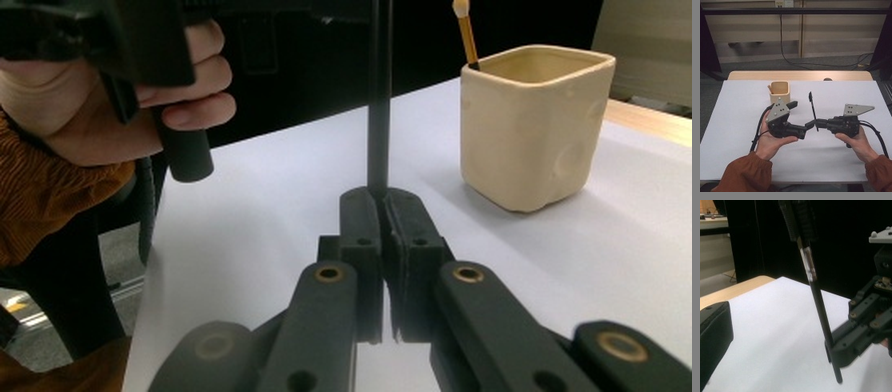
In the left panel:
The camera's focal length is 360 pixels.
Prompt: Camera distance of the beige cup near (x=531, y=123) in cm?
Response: 23.9 cm

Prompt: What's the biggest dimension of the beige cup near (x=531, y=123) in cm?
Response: 13.6 cm

